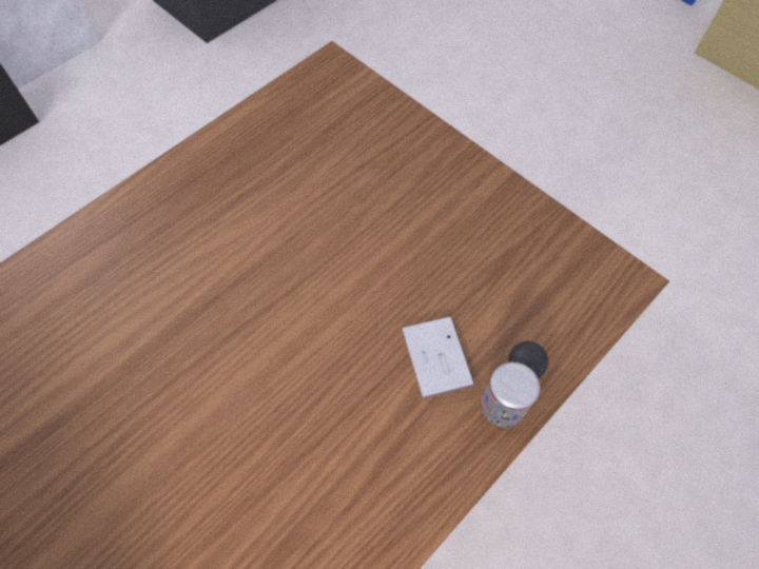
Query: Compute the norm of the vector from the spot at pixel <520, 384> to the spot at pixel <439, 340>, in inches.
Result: 7.2 inches
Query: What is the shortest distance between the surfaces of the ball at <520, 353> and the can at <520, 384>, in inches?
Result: 0.4 inches
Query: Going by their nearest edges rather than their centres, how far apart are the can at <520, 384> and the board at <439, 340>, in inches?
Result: 0.8 inches
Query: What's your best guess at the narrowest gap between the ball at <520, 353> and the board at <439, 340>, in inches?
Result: 2.6 inches
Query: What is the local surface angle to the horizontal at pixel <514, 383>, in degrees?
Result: 0°
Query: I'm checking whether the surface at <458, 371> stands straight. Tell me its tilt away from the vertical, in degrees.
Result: 90°
